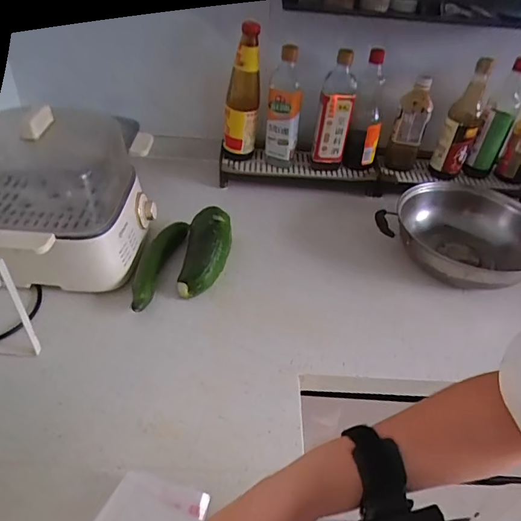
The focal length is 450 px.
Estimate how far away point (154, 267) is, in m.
0.72
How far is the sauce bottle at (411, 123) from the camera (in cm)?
89.6
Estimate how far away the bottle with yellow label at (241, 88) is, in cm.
87.1
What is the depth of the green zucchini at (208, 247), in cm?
75.3
